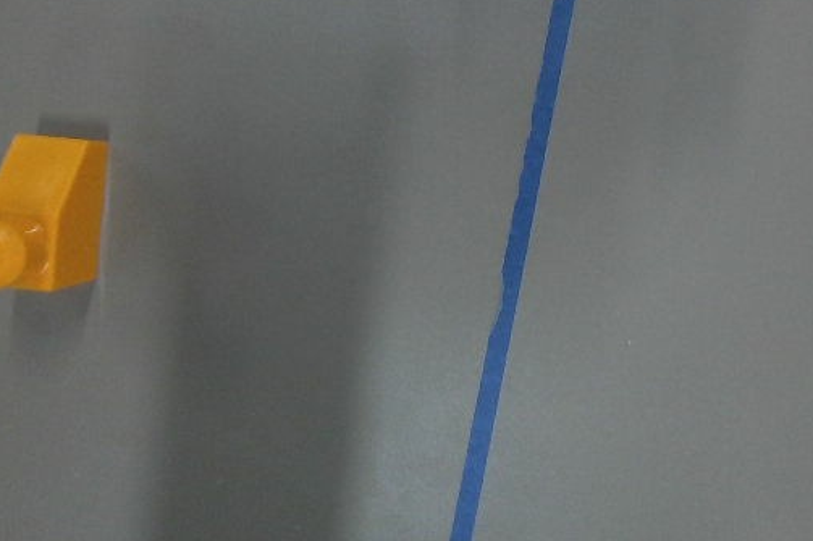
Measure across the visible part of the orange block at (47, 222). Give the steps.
Actual size ≈ 6.5 cm
Edges: (43, 289), (54, 137)
Size in the image = √((54 - 43)² + (289 - 137)²) = 152 px
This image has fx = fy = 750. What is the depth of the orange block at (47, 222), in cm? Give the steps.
Distance from the camera = focal length × actual size / size in the image = 750 × 6.5 / 152 = 32.1 cm
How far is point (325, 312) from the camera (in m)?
0.345
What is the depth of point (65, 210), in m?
0.311
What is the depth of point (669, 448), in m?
0.356
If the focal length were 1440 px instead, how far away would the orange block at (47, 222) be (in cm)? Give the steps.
Distance from the camera = focal length × actual size / size in the image = 1440 × 6.5 / 152 = 61.6 cm
